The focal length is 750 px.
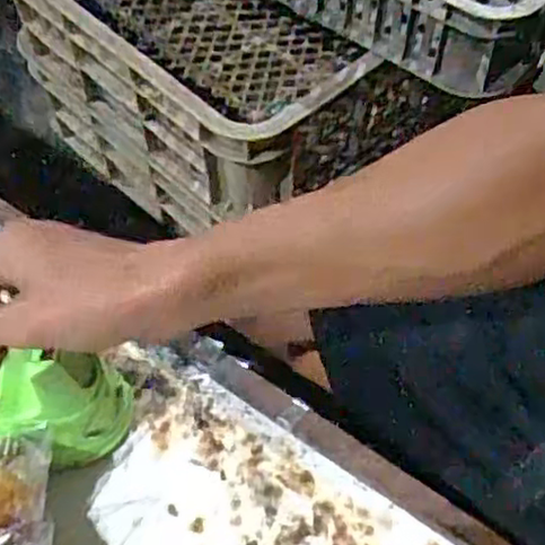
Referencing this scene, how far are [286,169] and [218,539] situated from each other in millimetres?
402

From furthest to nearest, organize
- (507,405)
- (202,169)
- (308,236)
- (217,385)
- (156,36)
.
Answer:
1. (156,36)
2. (202,169)
3. (217,385)
4. (507,405)
5. (308,236)

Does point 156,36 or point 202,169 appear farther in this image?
point 156,36

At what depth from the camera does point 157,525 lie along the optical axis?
0.456 metres

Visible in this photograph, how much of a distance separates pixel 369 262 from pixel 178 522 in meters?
0.210

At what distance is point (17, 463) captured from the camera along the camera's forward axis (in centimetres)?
41.3

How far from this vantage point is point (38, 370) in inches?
15.51

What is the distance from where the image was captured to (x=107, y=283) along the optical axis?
356 millimetres

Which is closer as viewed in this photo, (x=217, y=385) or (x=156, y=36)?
(x=217, y=385)

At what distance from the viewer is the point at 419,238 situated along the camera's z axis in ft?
1.156

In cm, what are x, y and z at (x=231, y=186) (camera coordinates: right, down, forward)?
(-3.8, -8.4, 74.5)

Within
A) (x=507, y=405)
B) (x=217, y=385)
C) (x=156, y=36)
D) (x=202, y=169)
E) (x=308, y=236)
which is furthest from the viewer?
(x=156, y=36)

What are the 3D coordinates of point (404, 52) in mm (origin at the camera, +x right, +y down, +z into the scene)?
(120, -197, 670)

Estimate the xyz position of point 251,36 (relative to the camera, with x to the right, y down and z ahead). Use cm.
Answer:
(-2.4, -28.4, 91.0)

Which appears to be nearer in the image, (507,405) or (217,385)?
(507,405)

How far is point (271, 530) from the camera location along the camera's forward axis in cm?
45.4

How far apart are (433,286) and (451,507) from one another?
16.7cm

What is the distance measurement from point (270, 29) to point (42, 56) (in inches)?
10.46

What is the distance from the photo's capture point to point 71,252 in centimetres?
36.7

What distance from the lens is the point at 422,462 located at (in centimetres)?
46.5

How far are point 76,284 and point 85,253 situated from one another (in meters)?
0.017

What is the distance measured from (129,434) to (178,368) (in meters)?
0.053

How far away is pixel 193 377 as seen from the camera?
19.70 inches
